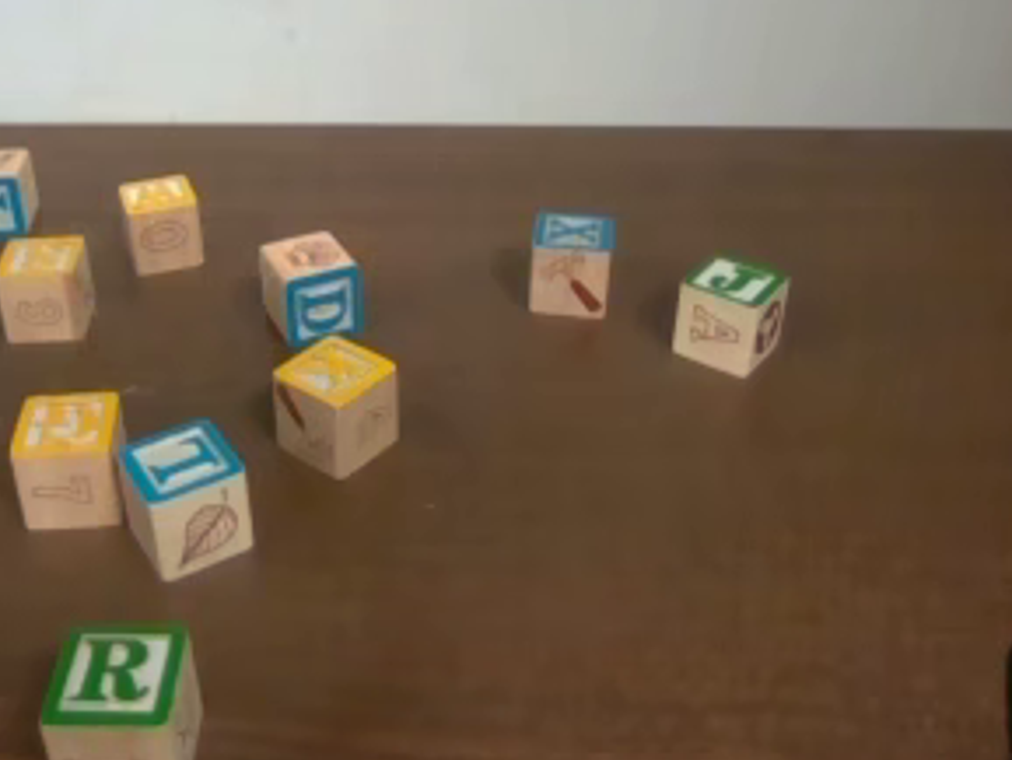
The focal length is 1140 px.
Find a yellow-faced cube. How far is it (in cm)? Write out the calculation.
Location: (334, 387)
Edges: (336, 337), (336, 478)
Size in pixels = 478 - 337 = 141 px
Real size ≈ 4.7 cm
Distance from the camera = focal length × real size / size in pixels = 1140 × 4.7 / 141 = 38.0 cm
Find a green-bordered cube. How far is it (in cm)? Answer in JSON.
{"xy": [124, 716], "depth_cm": 25.9}
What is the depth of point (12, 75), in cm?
63.3
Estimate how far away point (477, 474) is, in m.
0.376
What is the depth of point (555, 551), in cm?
34.4
